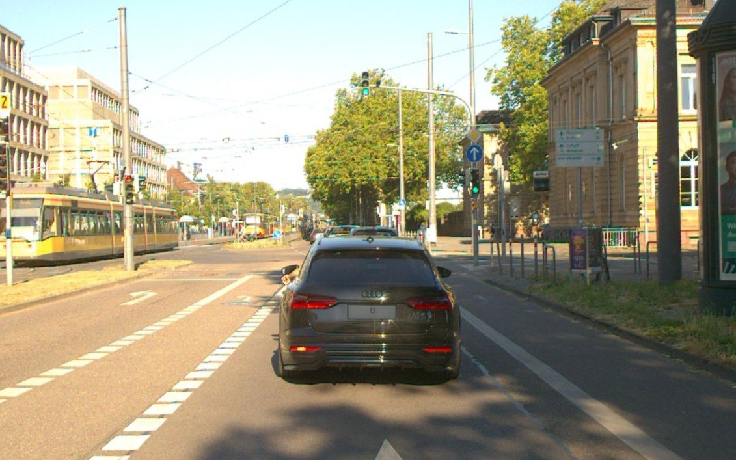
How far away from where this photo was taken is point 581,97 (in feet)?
195

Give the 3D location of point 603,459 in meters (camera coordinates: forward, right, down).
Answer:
(7.09, 1.58, 1.47)

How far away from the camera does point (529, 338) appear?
47.3ft

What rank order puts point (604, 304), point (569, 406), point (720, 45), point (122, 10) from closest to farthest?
point (569, 406) < point (720, 45) < point (604, 304) < point (122, 10)

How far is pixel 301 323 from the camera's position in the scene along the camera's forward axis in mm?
9763

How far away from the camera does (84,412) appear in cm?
866

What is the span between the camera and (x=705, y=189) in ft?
54.9

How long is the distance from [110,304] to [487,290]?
27.5ft

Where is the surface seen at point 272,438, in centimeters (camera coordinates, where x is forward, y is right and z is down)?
(758, -69, 143)

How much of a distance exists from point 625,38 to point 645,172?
25.5ft

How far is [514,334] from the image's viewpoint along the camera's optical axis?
48.8 ft

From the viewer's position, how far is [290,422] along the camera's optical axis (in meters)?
8.19

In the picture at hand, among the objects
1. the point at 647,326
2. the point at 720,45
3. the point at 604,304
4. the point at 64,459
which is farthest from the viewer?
the point at 604,304

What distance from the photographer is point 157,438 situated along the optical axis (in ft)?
24.9

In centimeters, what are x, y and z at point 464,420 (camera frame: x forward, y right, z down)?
(840, 77, 145)

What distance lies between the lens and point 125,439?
24.8ft

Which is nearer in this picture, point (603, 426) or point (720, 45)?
point (603, 426)

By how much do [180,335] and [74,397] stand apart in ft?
17.5

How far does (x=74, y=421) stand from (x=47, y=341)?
594 centimetres

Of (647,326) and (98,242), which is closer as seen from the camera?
(647,326)

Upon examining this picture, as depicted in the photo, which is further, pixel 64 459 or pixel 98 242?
pixel 98 242

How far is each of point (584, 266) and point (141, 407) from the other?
47.5 ft

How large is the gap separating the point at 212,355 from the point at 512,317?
6.54m
